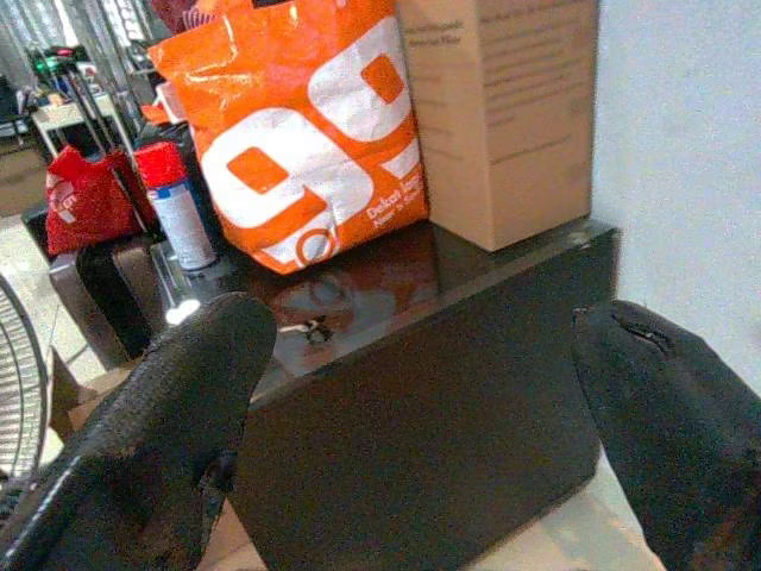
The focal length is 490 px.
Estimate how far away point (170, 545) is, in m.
0.064
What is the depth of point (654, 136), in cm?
52.6
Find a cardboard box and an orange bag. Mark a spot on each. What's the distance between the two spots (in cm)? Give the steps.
Cardboard box: at (504, 106), depth ≈ 51.5 cm
Orange bag: at (304, 143), depth ≈ 55.9 cm
Offset in the image plane ≈ 22.2 cm
Depth offset = 55.9 − 51.5 = 4.4 cm
Straight-line distance = √(offset in the image plane² + depth offset²) = √(22.2² + 4.4²) = 22.6 cm
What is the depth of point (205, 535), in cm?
7.1
